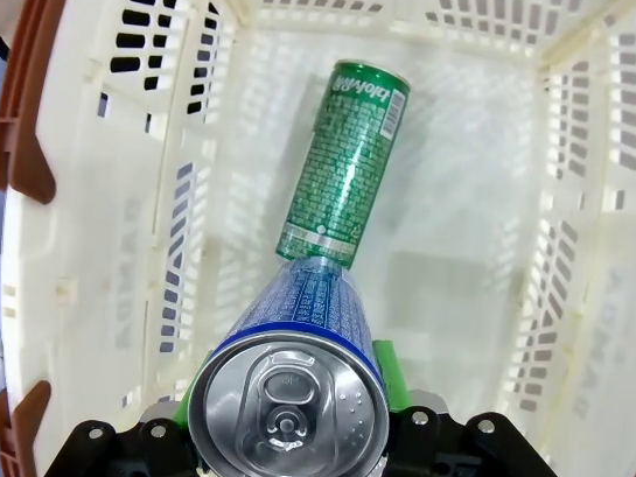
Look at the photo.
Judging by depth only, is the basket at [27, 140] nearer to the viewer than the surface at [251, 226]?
Yep
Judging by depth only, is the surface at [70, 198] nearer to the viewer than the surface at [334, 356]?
Nope
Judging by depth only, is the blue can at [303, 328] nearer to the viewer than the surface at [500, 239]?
Yep
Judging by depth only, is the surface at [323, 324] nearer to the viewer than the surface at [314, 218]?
Yep
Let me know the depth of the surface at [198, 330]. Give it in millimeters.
~305mm
